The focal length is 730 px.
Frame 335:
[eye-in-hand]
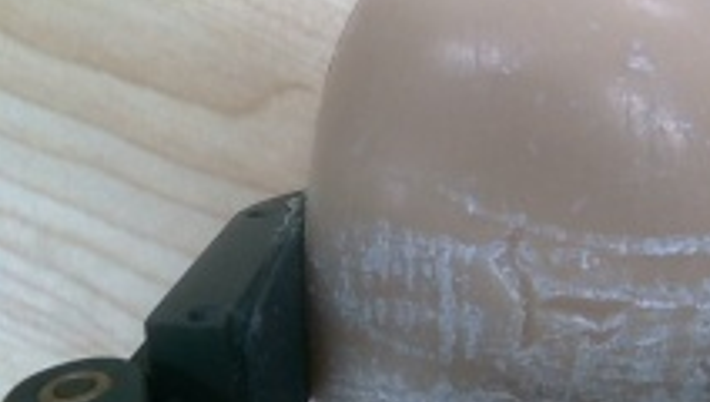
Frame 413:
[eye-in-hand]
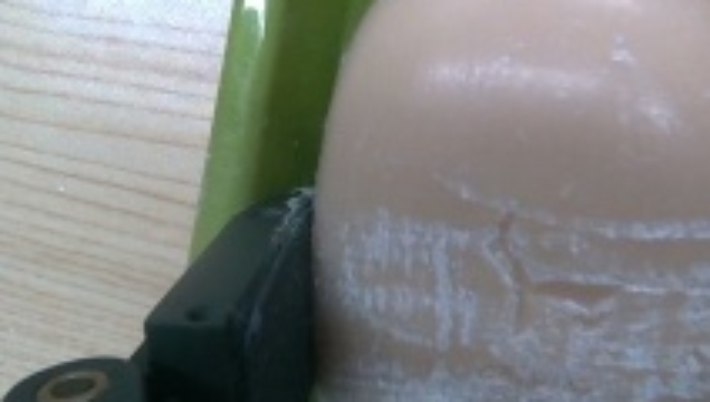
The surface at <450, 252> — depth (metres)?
0.074 m.
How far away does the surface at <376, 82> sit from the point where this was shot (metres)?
That's 0.076 m.
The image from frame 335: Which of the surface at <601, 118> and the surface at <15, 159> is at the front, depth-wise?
The surface at <601, 118> is in front.
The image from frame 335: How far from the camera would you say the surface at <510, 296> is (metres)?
It's about 0.070 m away.
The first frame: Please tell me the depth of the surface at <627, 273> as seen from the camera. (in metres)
0.068 m.
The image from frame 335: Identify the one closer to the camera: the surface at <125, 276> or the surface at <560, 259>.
The nearer one is the surface at <560, 259>.
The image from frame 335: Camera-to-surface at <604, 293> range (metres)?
Roughly 0.069 m from the viewpoint.
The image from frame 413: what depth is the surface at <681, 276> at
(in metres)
I'd estimate 0.071 m.
